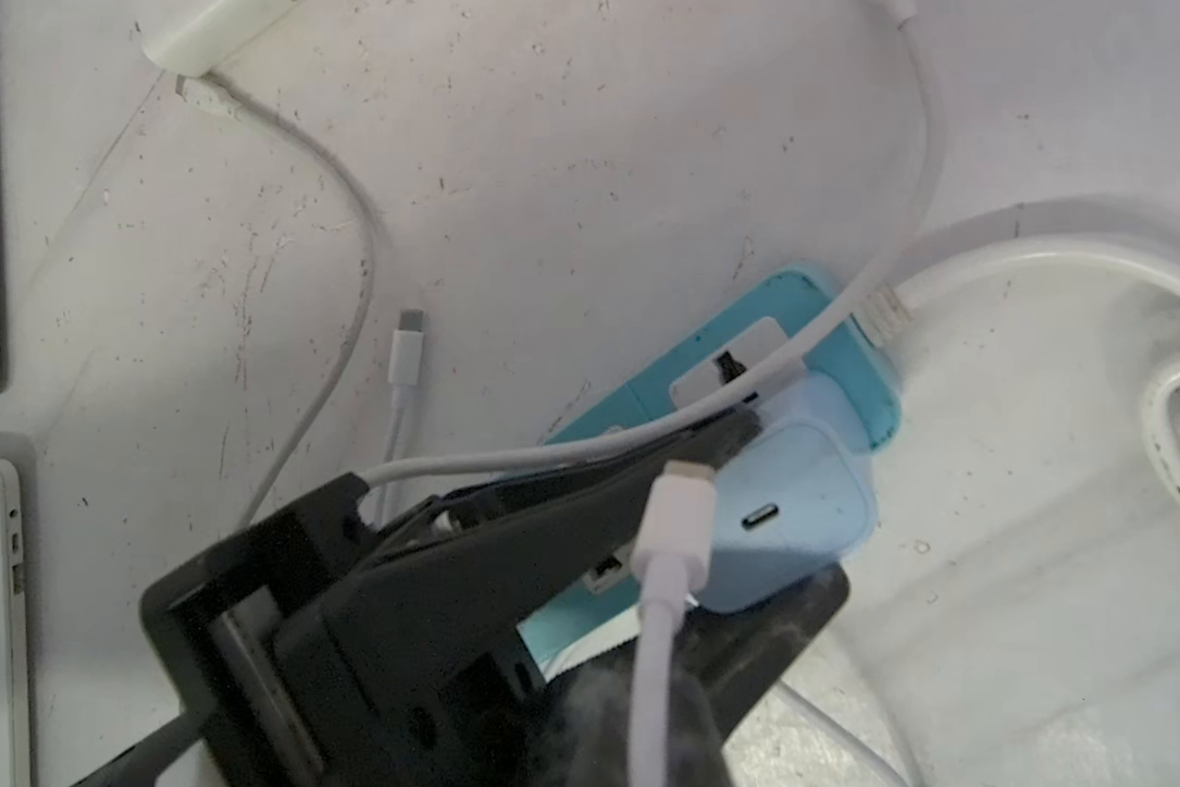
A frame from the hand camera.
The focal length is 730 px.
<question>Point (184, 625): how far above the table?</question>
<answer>12.4 cm</answer>
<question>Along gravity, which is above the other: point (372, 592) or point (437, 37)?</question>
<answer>point (372, 592)</answer>
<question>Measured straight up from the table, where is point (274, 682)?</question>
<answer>12.0 cm</answer>
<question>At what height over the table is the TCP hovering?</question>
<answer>12.7 cm</answer>
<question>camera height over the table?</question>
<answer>21.6 cm</answer>
